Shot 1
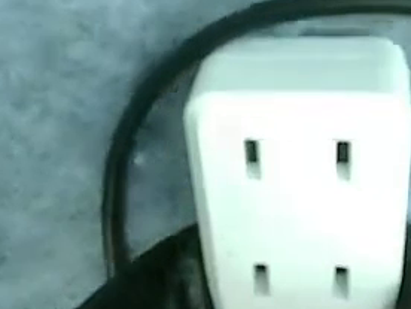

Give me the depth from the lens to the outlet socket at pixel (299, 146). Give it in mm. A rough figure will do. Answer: about 93mm
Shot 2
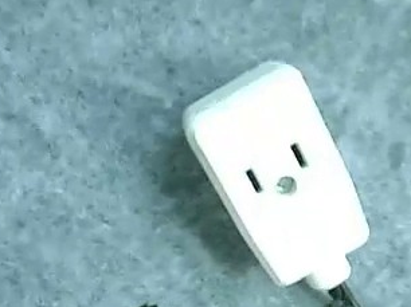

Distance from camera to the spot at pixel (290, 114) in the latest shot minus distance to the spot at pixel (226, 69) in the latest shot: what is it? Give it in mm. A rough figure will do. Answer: about -21mm
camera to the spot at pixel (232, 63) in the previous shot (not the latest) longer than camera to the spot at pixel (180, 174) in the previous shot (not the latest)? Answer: no
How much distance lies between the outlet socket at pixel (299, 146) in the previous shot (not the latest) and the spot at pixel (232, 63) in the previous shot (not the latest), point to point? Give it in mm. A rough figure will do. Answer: about 15mm
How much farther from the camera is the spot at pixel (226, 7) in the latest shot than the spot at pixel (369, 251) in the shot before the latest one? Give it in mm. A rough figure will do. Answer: 58mm
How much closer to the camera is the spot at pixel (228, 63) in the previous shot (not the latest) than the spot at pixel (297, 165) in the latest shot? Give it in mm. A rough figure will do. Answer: 45mm
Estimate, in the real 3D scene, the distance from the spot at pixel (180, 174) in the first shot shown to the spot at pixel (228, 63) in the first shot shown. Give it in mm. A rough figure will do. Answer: about 36mm
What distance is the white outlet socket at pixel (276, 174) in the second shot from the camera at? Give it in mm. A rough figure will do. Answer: about 141mm
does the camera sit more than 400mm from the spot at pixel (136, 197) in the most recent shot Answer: no
